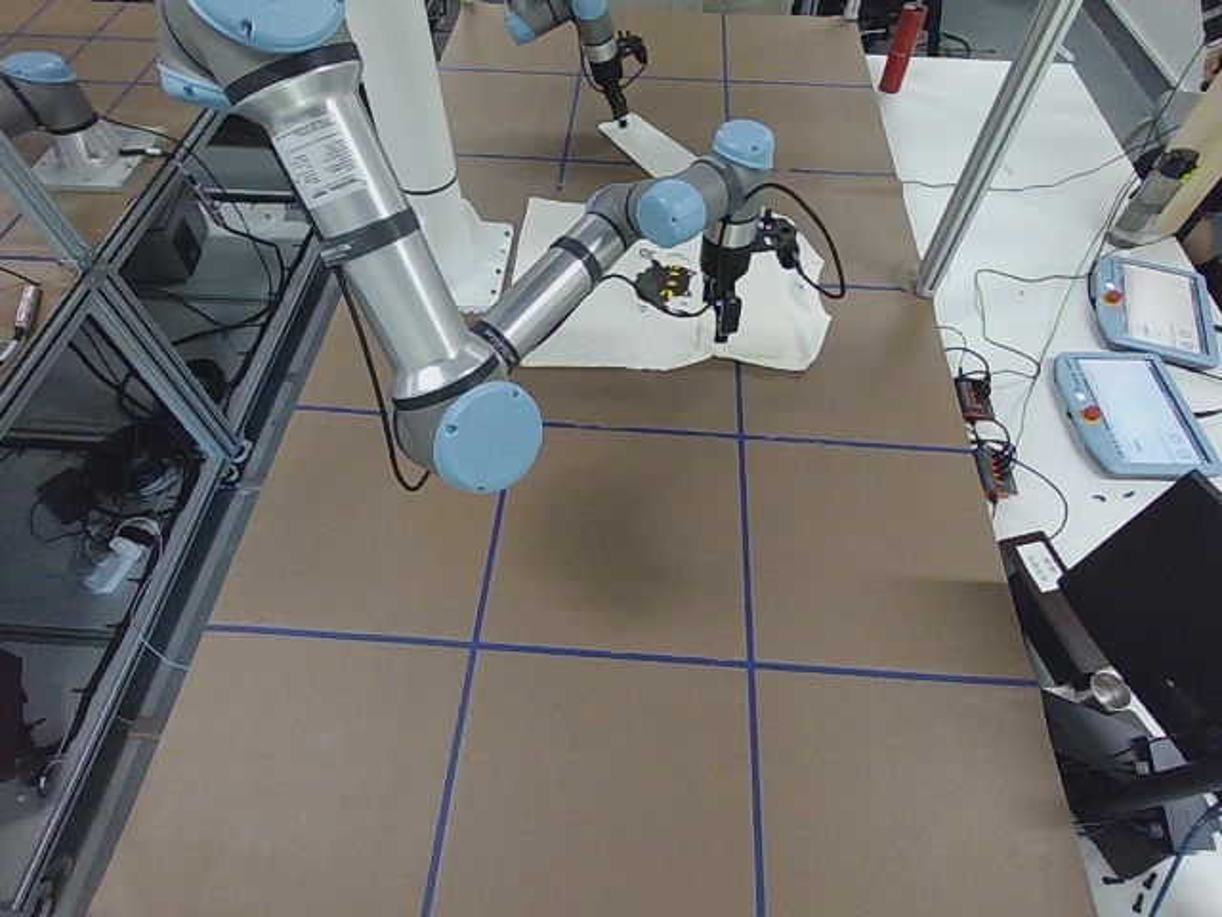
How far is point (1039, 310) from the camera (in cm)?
157.1
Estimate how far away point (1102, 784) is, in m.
0.978
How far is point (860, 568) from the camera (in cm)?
109.3
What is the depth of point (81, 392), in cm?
220.5
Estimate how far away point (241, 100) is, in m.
0.567
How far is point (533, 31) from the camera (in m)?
1.635
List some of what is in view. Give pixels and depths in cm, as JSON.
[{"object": "red cylinder bottle", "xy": [907, 33], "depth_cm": 195.8}, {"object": "clear water bottle", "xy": [1154, 191], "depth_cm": 162.7}, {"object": "white power strip", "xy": [109, 575], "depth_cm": 184.7}, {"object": "aluminium frame post", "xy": [1049, 31], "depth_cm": 102.1}, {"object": "orange black connector box", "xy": [976, 400], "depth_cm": 138.0}]
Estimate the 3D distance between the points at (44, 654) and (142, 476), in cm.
49.4
